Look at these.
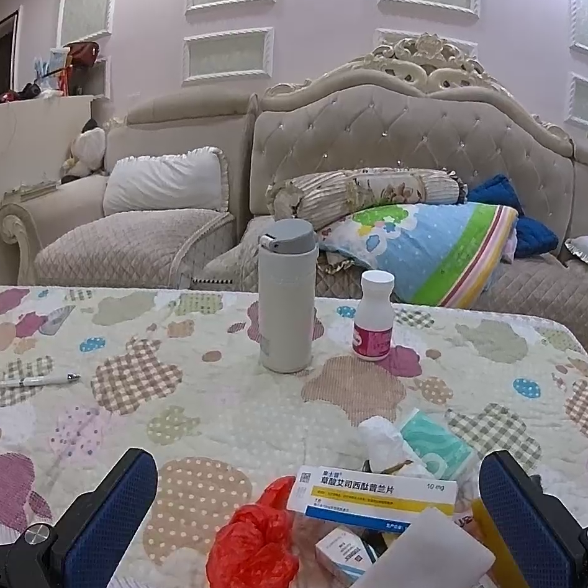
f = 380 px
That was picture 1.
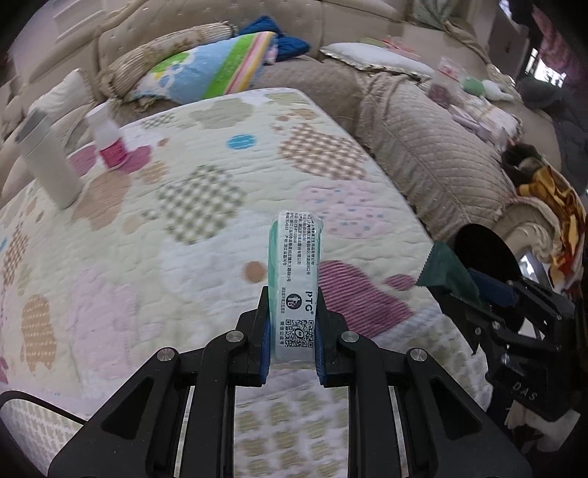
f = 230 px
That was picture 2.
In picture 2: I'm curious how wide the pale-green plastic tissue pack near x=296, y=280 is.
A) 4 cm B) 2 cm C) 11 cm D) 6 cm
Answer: B)
